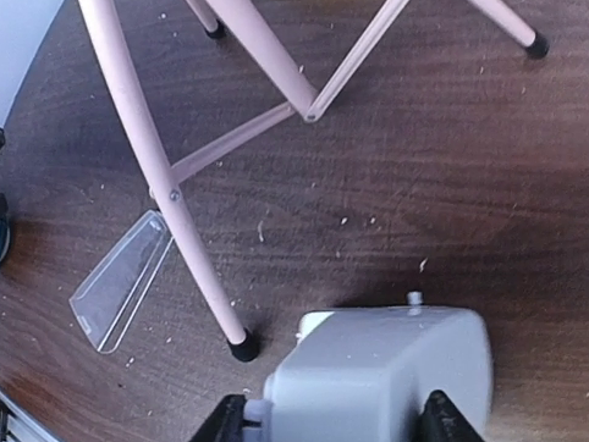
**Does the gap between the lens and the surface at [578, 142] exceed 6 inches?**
Yep.

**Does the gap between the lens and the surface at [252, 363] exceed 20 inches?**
Nope.

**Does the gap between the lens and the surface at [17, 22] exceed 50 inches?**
Nope.

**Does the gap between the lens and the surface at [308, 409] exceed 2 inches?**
Yep.

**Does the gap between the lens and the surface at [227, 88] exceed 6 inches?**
Yep.

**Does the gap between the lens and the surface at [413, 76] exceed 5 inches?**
Yep.

